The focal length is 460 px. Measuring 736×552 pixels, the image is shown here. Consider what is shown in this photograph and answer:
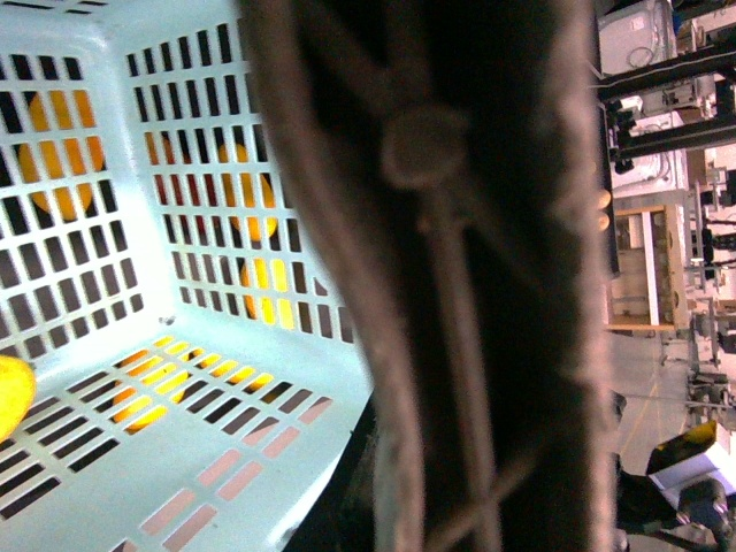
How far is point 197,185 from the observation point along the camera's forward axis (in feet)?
0.969

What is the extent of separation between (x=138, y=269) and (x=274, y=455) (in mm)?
172

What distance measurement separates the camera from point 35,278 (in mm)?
272

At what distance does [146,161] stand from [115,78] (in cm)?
5.3

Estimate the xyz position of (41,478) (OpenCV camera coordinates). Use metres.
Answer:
(-0.173, 0.104, 0.241)

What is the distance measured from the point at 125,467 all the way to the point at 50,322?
109 millimetres

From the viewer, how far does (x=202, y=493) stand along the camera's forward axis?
0.229m

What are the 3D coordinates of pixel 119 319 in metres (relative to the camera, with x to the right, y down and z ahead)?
(-0.175, 0.026, 0.322)

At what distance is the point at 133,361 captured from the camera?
0.319 m

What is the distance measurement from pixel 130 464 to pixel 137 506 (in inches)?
1.12

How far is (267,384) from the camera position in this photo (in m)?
0.290

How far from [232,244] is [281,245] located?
0.132 feet

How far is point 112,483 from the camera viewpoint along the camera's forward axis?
0.237 metres

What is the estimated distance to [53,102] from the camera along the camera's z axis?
0.269 meters

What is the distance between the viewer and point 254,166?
266 millimetres

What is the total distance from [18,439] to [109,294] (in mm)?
100

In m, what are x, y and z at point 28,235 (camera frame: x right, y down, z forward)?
(-0.196, -0.027, 0.263)

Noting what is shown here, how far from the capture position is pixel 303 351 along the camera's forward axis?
0.303m
